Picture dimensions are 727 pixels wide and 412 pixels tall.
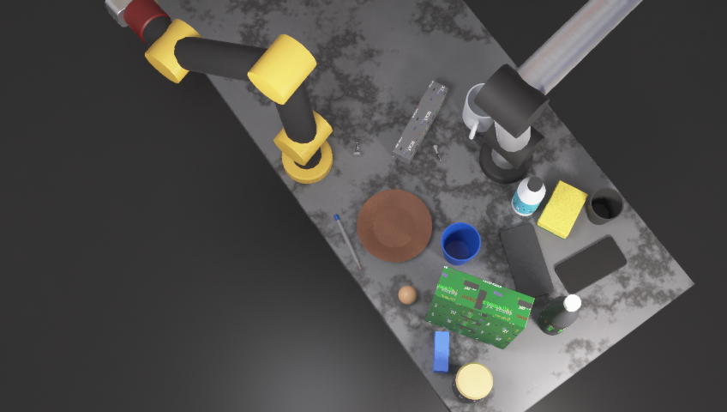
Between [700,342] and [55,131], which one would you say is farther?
[55,131]

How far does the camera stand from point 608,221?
6.949 ft

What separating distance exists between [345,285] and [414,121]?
959mm

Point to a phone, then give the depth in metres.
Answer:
[591,265], 2.153 metres

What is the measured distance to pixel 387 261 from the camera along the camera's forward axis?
214.8 cm

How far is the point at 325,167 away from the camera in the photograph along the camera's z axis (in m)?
2.187

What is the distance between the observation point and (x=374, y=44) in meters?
2.304

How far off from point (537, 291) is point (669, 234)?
111.6 centimetres

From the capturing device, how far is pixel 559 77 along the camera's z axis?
5.687ft

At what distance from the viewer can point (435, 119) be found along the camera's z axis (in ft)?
7.393

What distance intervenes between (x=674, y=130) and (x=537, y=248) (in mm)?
1235

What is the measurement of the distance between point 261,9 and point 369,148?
0.425 meters

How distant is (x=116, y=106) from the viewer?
3.215 metres

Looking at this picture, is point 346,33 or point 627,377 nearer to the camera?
point 346,33

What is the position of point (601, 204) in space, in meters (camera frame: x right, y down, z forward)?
(0.523, -0.003, 2.193)

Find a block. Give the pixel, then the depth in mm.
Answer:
(441,352), 2071 mm

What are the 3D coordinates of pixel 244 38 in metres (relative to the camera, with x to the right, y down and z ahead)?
(-0.275, -0.388, 2.310)

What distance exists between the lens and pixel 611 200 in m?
2.155

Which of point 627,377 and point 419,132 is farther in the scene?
point 627,377
